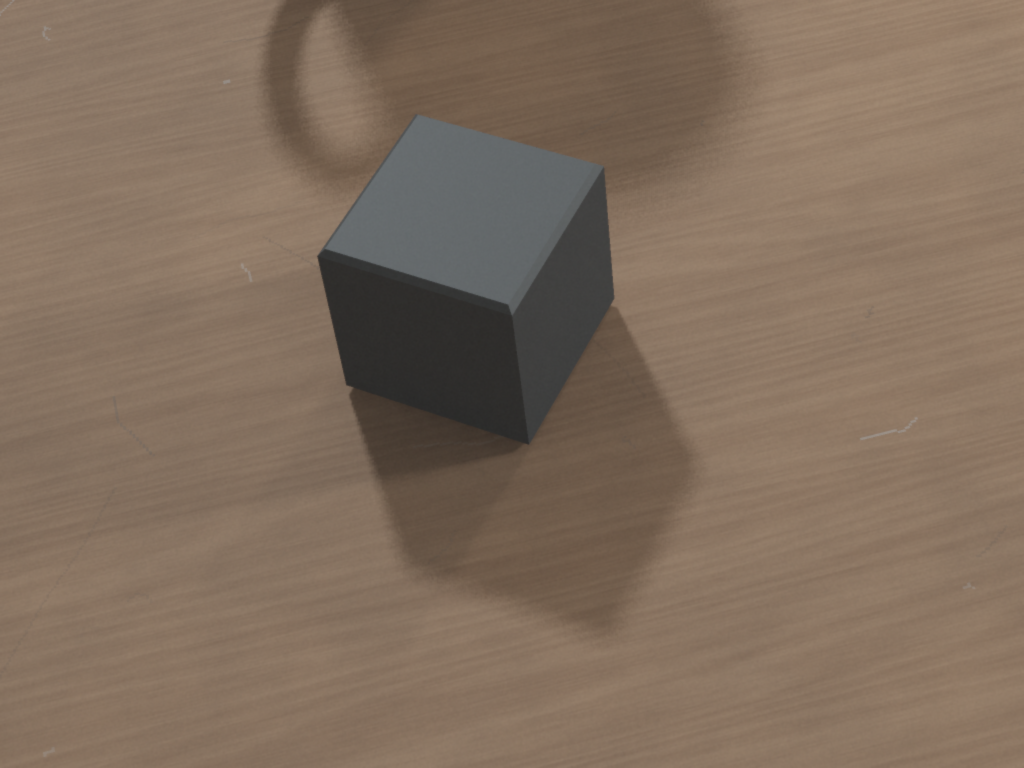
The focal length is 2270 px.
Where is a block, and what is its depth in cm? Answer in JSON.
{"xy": [470, 276], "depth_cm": 49.1}
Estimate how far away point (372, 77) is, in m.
0.604
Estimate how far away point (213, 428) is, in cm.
53.2
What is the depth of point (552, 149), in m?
0.581
